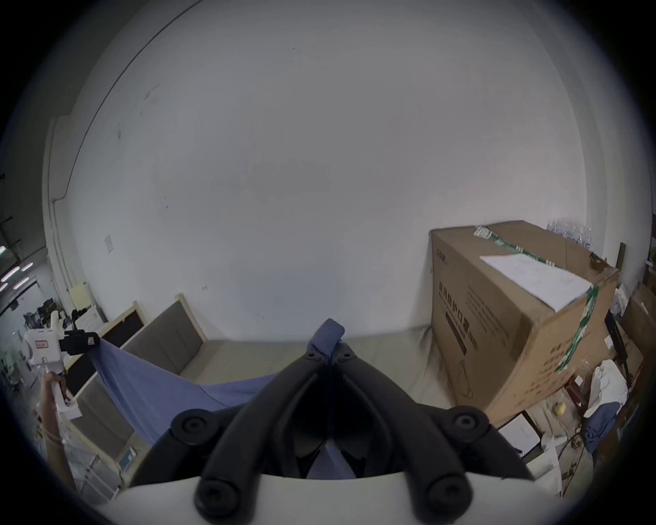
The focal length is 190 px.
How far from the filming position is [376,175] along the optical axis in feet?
2.27

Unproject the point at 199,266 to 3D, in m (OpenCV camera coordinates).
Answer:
(-0.749, 0.021, 0.982)

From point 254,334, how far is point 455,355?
1.07m

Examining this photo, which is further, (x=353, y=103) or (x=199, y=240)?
(x=199, y=240)

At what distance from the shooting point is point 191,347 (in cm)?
104.3

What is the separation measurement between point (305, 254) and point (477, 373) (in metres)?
0.79

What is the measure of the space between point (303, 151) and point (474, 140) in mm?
720

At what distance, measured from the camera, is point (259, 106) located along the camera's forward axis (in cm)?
63.1

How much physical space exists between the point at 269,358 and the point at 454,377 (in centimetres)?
87.6

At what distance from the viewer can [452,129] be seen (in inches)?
21.56

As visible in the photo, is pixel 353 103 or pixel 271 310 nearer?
pixel 353 103

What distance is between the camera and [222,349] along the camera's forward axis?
1057mm

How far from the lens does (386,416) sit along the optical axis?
0.163 feet

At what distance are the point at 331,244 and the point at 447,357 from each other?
68.5cm

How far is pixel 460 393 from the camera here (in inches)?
18.22

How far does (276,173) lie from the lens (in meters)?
0.74

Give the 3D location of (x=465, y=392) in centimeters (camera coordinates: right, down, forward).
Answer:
(44.3, 41.6, 42.9)

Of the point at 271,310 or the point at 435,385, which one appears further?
the point at 271,310

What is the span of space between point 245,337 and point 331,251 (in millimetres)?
814

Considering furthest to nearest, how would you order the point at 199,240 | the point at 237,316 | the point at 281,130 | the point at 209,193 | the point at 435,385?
the point at 237,316 > the point at 199,240 > the point at 209,193 > the point at 281,130 > the point at 435,385

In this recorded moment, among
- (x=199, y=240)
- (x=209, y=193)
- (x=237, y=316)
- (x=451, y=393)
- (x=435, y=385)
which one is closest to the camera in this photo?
(x=451, y=393)

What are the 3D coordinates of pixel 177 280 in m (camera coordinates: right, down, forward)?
(-1.001, 0.115, 1.048)

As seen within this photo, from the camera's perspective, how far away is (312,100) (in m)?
0.60
